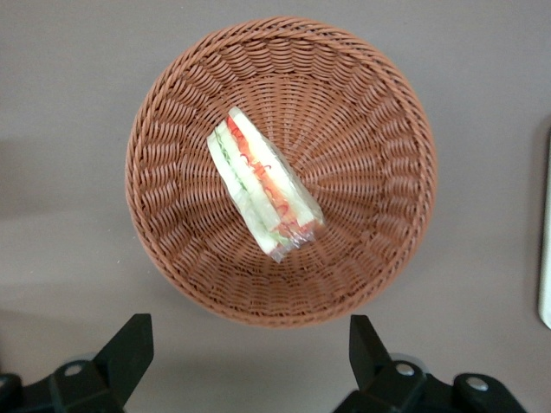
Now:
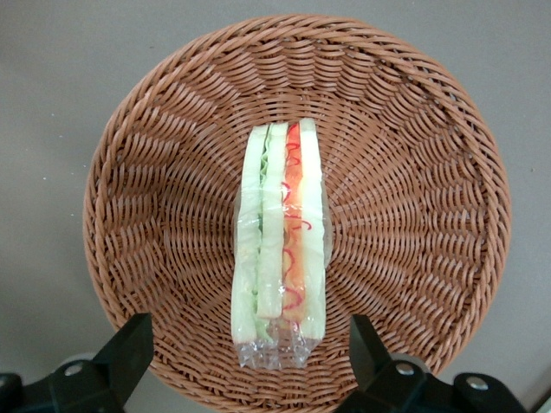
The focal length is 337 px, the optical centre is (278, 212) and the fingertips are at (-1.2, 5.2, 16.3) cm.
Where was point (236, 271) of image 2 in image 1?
[245, 218]
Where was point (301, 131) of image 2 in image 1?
[232, 118]
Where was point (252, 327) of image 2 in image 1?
[271, 240]
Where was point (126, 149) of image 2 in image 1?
[147, 205]
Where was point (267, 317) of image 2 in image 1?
[274, 228]
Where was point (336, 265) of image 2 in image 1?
[322, 195]
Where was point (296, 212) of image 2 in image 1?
[258, 164]
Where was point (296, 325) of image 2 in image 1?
[295, 222]
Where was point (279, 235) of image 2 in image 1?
[256, 183]
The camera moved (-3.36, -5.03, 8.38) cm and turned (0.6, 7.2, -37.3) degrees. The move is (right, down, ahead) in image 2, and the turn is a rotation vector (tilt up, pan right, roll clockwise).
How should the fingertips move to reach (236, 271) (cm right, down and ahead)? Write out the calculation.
Match in image 1: (245, 218)
Lens distortion: small
Without the rotation = (245, 218) rotated by (-0.6, -7.2, 37.3) degrees = (207, 186)
Disparity in y = 186 - 271 = -85 px
Pixels from centre = 186 - 212 = -26 px
Depth = (focal length · move down - pixels from centre · move ahead) / disparity = (337 · (-5.03) - (-26) · 8.38) / (-85) = (-1695.11 - (-217.88)) / (-85) = -1477.23 / (-85) = 17.4 cm
Right of the camera = (x - centre x) · depth / focal length = (236 - 278) · 17.4 / 337 = -2.2 cm
Down from the camera = (y - centre y) · depth / focal length = (271 - 212) · 17.4 / 337 = 3.0 cm
Offset = (right, down, depth) - fingertips = (-2.2, 3.0, 17.4) - (-1.2, 5.2, 16.3) = (-1.0, -2.2, 1.1) cm
If I closed now, would that point be between the fingertips? no
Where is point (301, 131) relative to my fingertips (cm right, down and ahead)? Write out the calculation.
Match in image 1: (232, 118)
Lens distortion: small
Without the rotation = (232, 118) rotated by (-0.6, -7.2, 37.3) degrees = (258, 98)
Disparity in x = 258 - 301 = -43 px
Pixels from centre = 258 - 278 = -20 px
Depth = (focal length · move right - pixels from centre · move ahead) / disparity = (337 · (-3.36) - (-20) · 8.38) / (-43) = (-1132.32 - (-167.6)) / (-43) = -964.72 / (-43) = 22.4 cm
Right of the camera = (x - centre x) · depth / focal length = (301 - 278) · 22.4 / 337 = 1.5 cm
Down from the camera = (y - centre y) · depth / focal length = (131 - 212) · 22.4 / 337 = -5.4 cm
Offset = (right, down, depth) - fingertips = (1.5, -5.4, 22.4) - (-1.2, 5.2, 16.3) = (2.7, -10.6, 6.1) cm
If I closed now, would that point be between the fingertips? no
